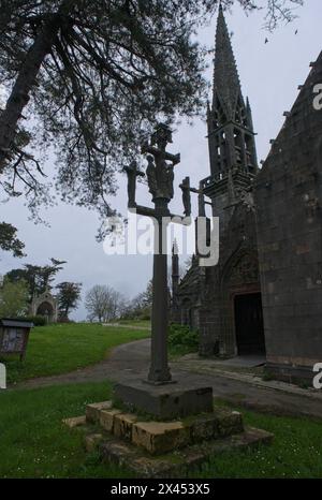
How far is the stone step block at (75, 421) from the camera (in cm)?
569.5
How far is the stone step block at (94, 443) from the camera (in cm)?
467.6
